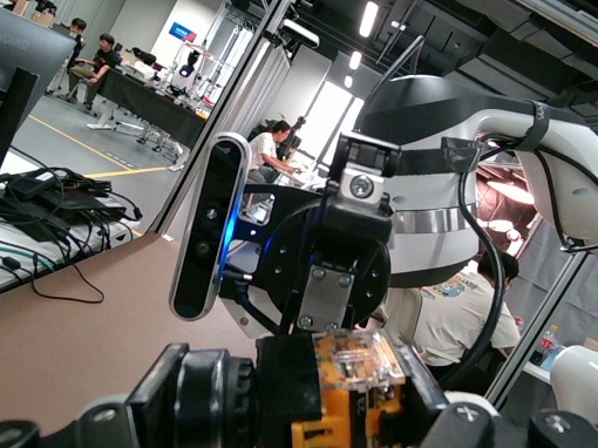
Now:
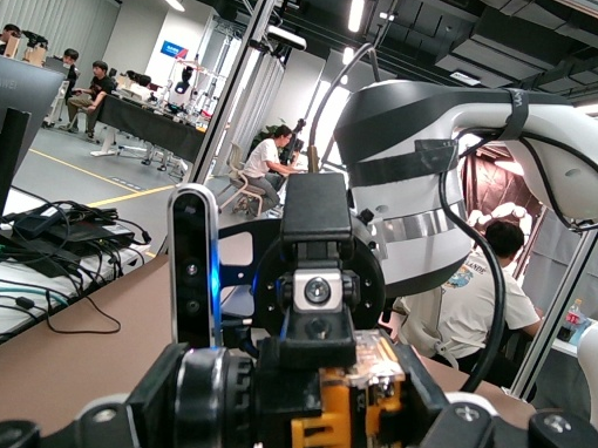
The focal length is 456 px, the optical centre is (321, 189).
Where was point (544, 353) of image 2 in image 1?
[515, 375]
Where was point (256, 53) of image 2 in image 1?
[267, 45]
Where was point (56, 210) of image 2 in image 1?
[52, 175]
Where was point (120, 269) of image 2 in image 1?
[108, 241]
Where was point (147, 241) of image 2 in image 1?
[137, 217]
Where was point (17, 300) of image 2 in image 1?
[3, 260]
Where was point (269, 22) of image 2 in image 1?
[284, 16]
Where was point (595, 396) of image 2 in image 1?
hidden
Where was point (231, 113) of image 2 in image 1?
[235, 101]
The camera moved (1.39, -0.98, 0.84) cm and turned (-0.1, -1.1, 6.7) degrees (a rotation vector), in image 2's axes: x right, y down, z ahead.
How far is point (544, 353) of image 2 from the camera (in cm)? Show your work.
Same point in image 1: (515, 375)
Lens distortion: small
Corrected for the turn = (515, 375) rotated by (0.1, 1.1, -6.7) degrees = (546, 351)
Parallax in x = 546 − 544 = 2 px, too small to triangulate
Estimated depth ≈ 140.9 cm
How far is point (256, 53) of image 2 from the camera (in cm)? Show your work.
Same point in image 1: (267, 45)
Lens distortion: small
Corrected for the turn = (267, 45) rotated by (0.1, 1.1, -6.7) degrees = (259, 51)
Parallax in x = 259 − 256 = 3 px, too small to triangulate
Estimated depth ≈ 132.7 cm
